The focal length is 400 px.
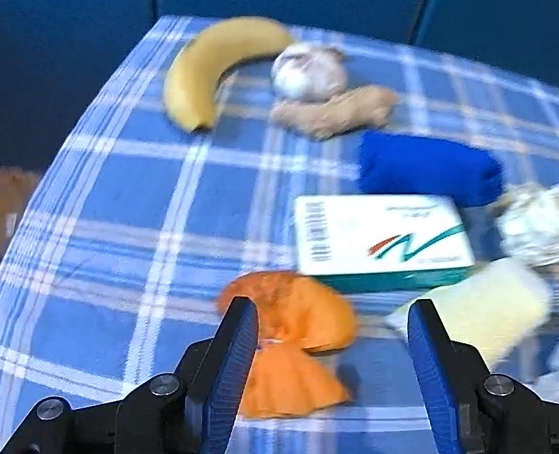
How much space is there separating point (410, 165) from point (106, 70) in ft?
1.588

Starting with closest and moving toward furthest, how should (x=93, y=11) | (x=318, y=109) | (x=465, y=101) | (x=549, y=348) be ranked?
(x=549, y=348) < (x=318, y=109) < (x=465, y=101) < (x=93, y=11)

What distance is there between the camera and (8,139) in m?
0.574

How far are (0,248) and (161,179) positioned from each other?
1.553 ft

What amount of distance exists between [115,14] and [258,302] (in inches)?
18.19

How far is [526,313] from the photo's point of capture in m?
0.173

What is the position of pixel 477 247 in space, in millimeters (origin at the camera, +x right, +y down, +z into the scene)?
(121, 14, 226)

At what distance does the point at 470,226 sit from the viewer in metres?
0.234

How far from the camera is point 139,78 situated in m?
0.299

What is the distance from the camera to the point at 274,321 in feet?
0.571

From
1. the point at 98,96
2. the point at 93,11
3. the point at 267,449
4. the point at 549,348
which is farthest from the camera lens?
the point at 93,11

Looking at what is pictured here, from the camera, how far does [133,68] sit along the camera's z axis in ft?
1.009

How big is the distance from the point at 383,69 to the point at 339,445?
11.61 inches

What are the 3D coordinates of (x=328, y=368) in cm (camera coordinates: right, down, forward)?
(2.1, 6.7, 18.1)

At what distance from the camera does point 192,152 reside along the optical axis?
255 millimetres

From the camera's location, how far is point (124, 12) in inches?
17.64

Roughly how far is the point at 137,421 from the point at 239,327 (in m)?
0.042

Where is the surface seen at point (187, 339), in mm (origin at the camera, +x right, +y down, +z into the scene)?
(-45, 54, 185)

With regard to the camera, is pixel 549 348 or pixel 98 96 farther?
pixel 98 96

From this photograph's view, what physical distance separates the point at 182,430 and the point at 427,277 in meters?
0.155

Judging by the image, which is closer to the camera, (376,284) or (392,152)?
(376,284)

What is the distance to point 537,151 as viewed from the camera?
282 mm

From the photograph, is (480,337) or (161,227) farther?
(161,227)
